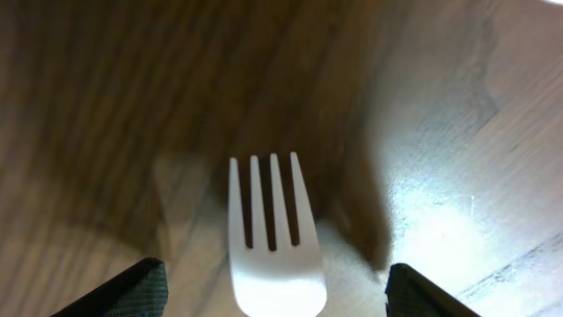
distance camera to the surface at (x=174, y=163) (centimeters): 8.8
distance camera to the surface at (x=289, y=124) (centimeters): 8.4
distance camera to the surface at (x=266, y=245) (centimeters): 9.2
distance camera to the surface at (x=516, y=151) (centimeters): 8.7
